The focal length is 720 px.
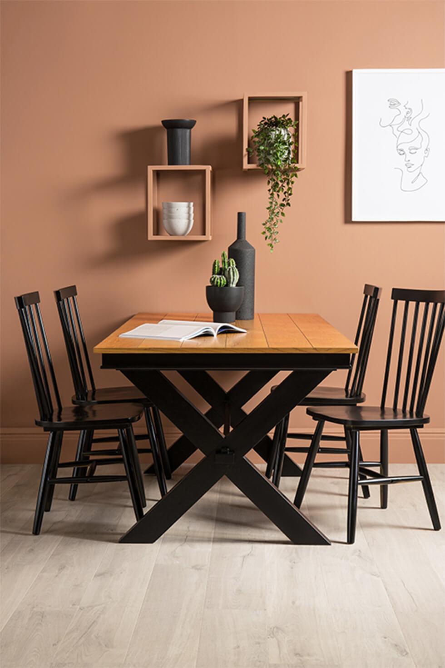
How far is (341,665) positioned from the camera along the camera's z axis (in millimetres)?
1917

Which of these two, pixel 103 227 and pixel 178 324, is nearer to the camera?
pixel 178 324

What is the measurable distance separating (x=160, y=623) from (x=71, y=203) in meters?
2.28

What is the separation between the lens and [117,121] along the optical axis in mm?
3670

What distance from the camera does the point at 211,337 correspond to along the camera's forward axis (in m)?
2.74

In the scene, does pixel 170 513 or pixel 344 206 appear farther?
pixel 344 206

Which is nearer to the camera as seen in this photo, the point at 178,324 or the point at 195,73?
the point at 178,324

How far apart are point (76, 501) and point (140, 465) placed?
0.63m

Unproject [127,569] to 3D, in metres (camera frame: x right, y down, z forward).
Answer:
(-0.33, 0.82, 2.50)

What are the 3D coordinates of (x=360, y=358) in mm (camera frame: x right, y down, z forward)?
(661, 118, 3434)

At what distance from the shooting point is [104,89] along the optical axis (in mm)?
3650

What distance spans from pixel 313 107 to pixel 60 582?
2.54m

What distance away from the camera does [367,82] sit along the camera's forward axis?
11.8ft

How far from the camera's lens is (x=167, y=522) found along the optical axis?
8.95 feet

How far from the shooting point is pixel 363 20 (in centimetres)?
359

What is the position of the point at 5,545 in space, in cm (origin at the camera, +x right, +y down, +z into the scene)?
(-82, 80, 271)

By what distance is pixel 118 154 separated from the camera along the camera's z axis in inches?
145

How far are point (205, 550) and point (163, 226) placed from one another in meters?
1.73

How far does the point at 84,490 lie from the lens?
3377 millimetres

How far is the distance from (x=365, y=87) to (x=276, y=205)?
735mm

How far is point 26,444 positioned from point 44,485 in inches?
39.9
